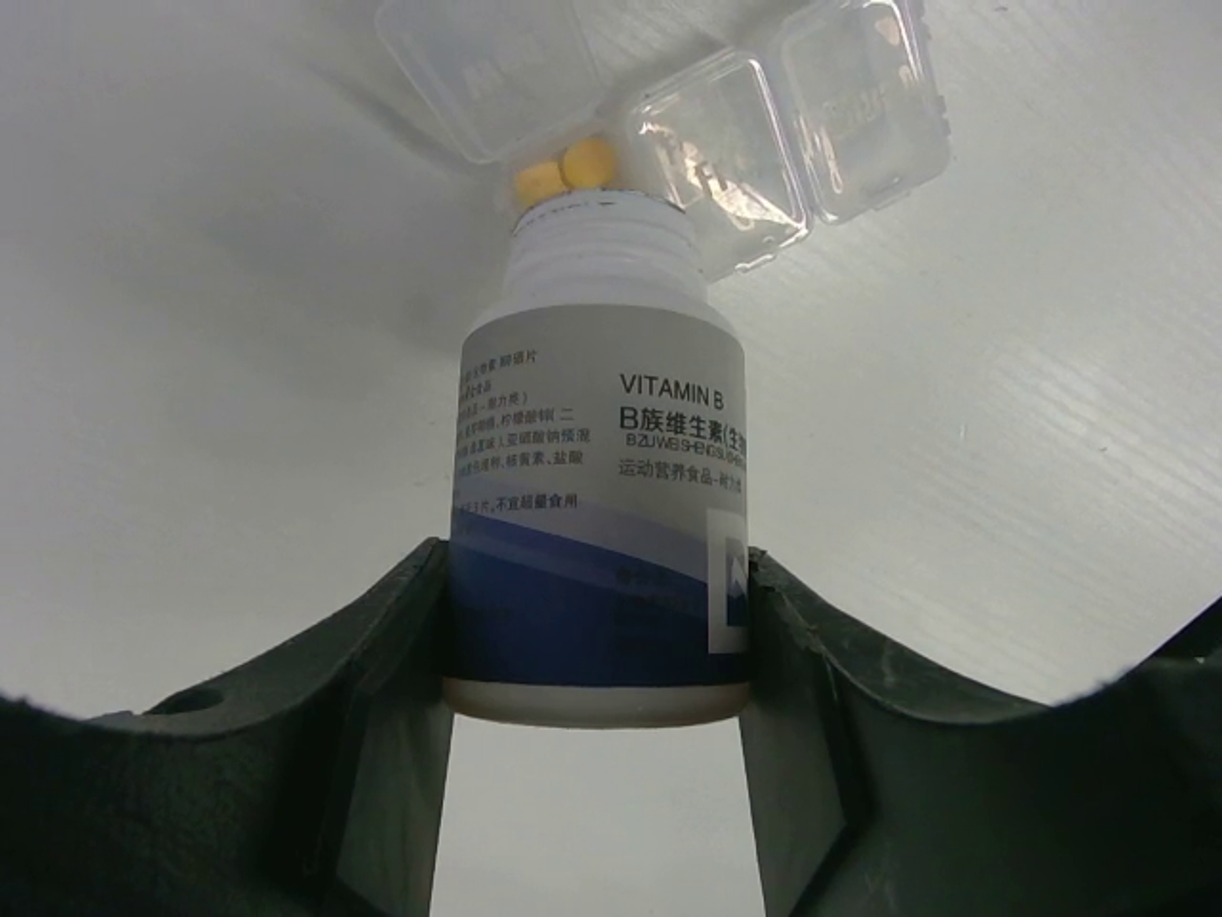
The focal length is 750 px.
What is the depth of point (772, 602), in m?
0.106
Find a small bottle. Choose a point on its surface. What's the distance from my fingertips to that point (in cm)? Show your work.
Where the fingertips would meet: pixel (595, 554), depth ≈ 14.9 cm
Small bottle: pixel (600, 520), depth ≈ 10.4 cm
Ahead = object depth - fingertip depth = 10.4 - 14.9 = -4.5 cm
Right of the fingertips ≈ 0.2 cm
Down from the fingertips ≈ -1.0 cm
Straight-line distance = sqrt(ahead^2 + right^2 + down^2) = sqrt((-4.5)^2 + 0.2^2 + (-1.0)^2) = 4.6 cm
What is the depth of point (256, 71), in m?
0.151
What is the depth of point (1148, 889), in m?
0.038
